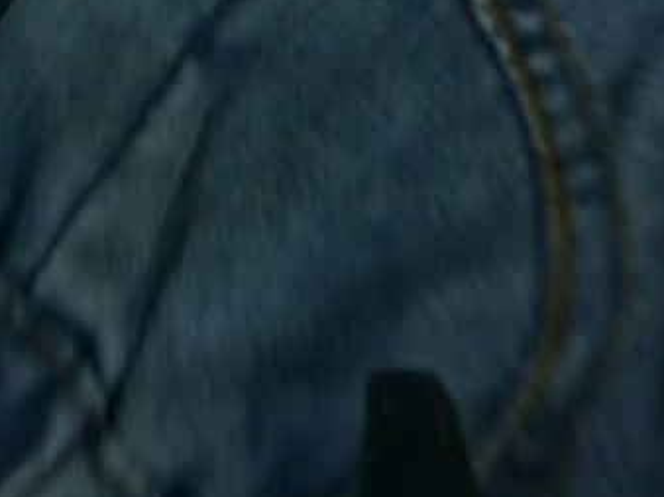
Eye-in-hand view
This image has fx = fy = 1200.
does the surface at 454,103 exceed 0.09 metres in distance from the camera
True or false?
true

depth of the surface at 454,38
Depth: 0.202 metres.

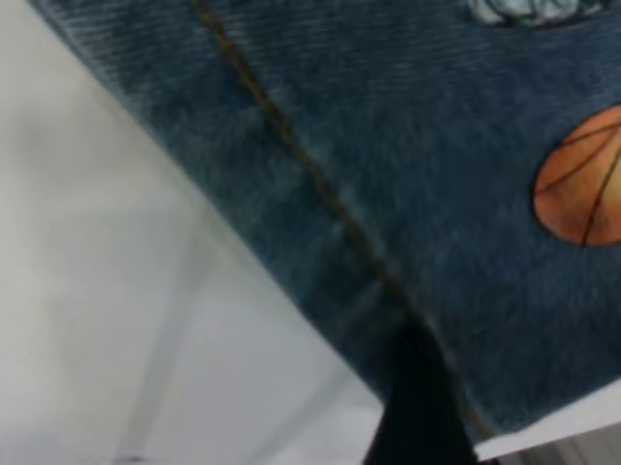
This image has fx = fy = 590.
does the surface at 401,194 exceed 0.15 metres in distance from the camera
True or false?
false

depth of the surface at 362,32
Depth: 0.091 metres.

